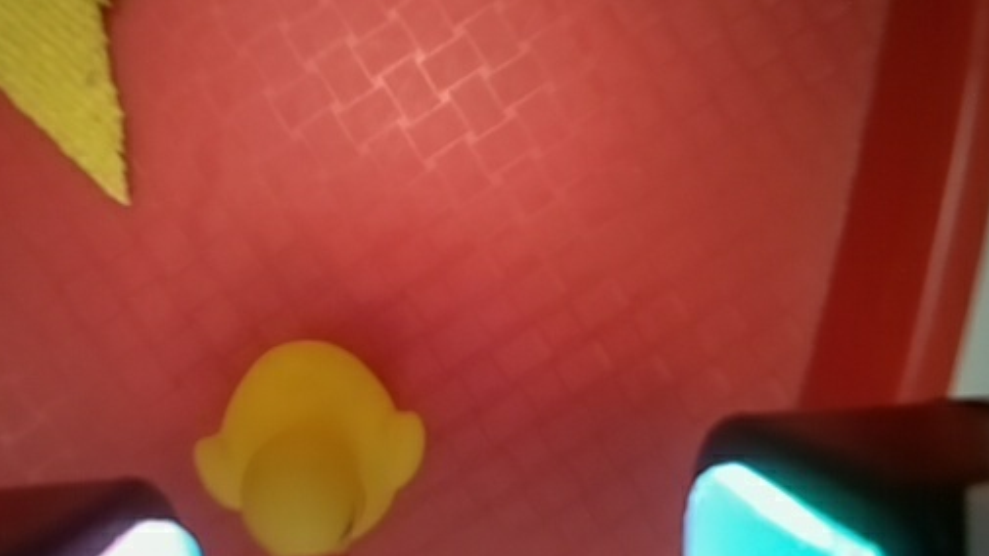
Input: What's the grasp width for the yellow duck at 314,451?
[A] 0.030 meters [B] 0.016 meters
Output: A
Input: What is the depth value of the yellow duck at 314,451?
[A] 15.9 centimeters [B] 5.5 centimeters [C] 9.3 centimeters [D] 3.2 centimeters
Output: C
